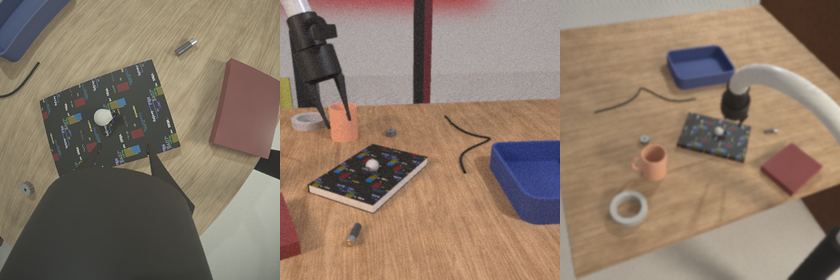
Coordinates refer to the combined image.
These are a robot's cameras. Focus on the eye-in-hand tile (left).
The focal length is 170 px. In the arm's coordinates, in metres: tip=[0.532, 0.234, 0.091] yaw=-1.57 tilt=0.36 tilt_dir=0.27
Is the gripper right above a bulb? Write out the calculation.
Bulb: at (105, 116)
Going straight down, the gripper lands at: (134, 137)
Error right in the picture ≈ -0.045 m
Error up in the picture ≈ 0.035 m
Picture right, in the arm's axes = (cos(yaw), sin(yaw)) = (cos(-1.57), sin(-1.57)) = (0.001, -1.000)
Picture up, in the arm's axes = (-sin(yaw), cos(yaw)) = (1.000, 0.001)
Move = error right * picture right + error up * picture up = -0.045 * (0.001, -1.000) + 0.035 * (1.000, 0.001) = (0.035, 0.045) m
Target = tip + move = (0.532, 0.234) + (0.035, 0.045) = (0.567, 0.279) m
Length of the move = sqrt(0.035^2 + 0.045^2) = 0.057 m
Lined up (within 0.02 m)? 0.057 >= 0.02, so no
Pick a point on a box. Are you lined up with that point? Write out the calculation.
Box: at (247, 110)
Going straight down, the gripper lands at: (134, 137)
Error right in the picture ≈ 0.211 m
Error up in the picture ≈ 0.048 m
Picture right, in the arm's axes = (cos(yaw), sin(yaw)) = (cos(-1.57), sin(-1.57)) = (0.001, -1.000)
Picture up, in the arm's axes = (-sin(yaw), cos(yaw)) = (1.000, 0.001)
Move = error right * picture right + error up * picture up = 0.211 * (0.001, -1.000) + 0.048 * (1.000, 0.001) = (0.048, -0.211) m
Target = tip + move = (0.532, 0.234) + (0.048, -0.211) = (0.580, 0.023) m
Length of the move = sqrt(0.048^2 + (-0.211)^2) = 0.216 m
Lined up (within 0.02 m)? 0.216 >= 0.02, so no
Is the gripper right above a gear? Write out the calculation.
Gear: at (27, 188)
Going straight down, the gripper lands at: (134, 137)
Error right in the picture ≈ -0.247 m
Error up in the picture ≈ -0.131 m
Picture right, in the arm's axes = (cos(yaw), sin(yaw)) = (cos(-1.57), sin(-1.57)) = (0.001, -1.000)
Picture up, in the arm's axes = (-sin(yaw), cos(yaw)) = (1.000, 0.001)
Move = error right * picture right + error up * picture up = -0.247 * (0.001, -1.000) + (-0.131) * (1.000, 0.001) = (-0.131, 0.247) m
Target = tip + move = (0.532, 0.234) + (-0.131, 0.247) = (0.401, 0.481) m
Length of the move = sqrt((-0.131)^2 + 0.247^2) = 0.280 m
Lined up (within 0.02 m)? 0.280 >= 0.02, so no
